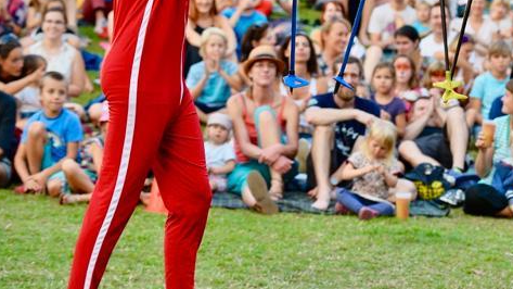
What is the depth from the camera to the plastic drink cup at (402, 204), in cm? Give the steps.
Edges: (404, 192), (401, 219)
Actual size across the line of sight: about 20.2 cm
Apparent size = sqrt((404 - 401)^2 + (219 - 192)^2) = 27 px
Focal length: about 1180 px
Distance = focal length * actual size / apparent size = 1180 * 20.2 / 27 = 882.8 cm
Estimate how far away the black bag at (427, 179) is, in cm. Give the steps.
Edges: (404, 177), (445, 177)
Actual size across the line of sight: about 31.7 cm
Apparent size = 445 - 404 = 41 px
Distance = focal length * actual size / apparent size = 1180 * 31.7 / 41 = 912.3 cm
